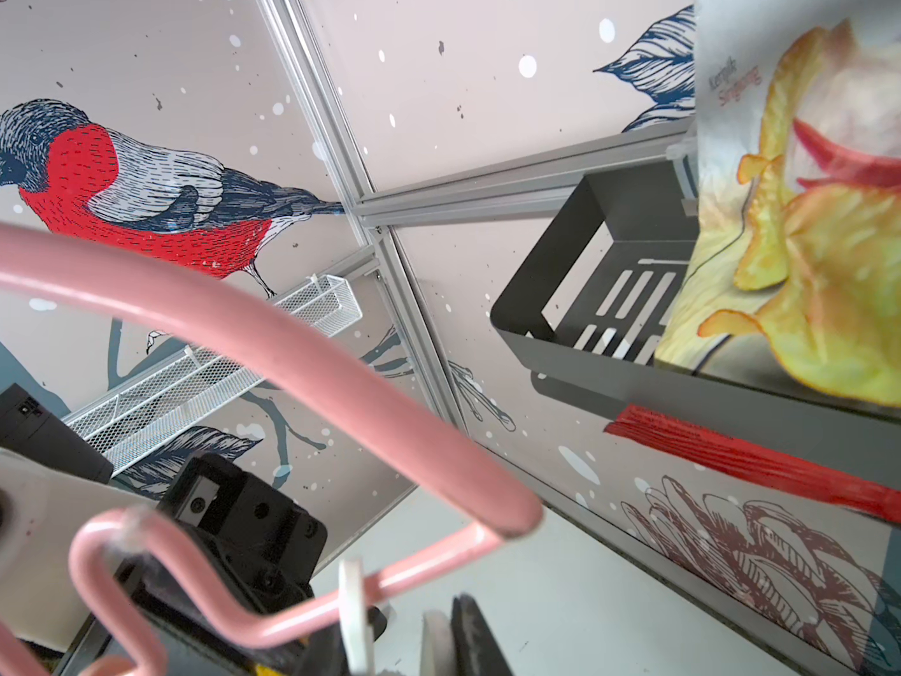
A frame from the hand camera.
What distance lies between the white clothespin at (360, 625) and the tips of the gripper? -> 1.0 in.
